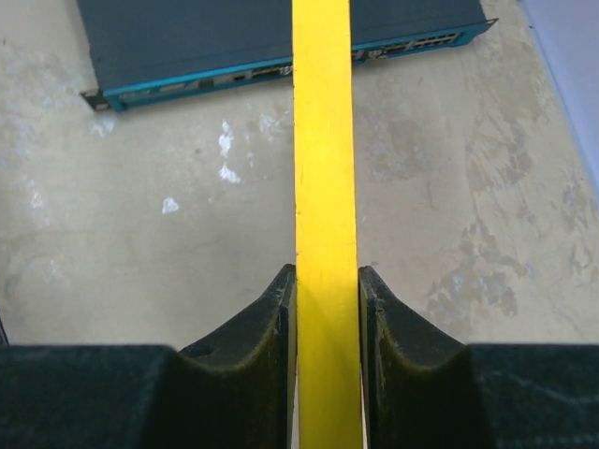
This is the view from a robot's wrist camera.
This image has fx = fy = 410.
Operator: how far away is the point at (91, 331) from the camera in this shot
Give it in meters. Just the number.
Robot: 0.419
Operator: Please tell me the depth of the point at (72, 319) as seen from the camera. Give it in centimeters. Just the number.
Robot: 41.9
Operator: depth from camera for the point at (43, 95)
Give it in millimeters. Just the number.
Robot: 443
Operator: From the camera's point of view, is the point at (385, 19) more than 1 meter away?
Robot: no
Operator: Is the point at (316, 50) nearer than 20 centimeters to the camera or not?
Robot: yes
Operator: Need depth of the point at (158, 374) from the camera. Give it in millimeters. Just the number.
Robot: 37
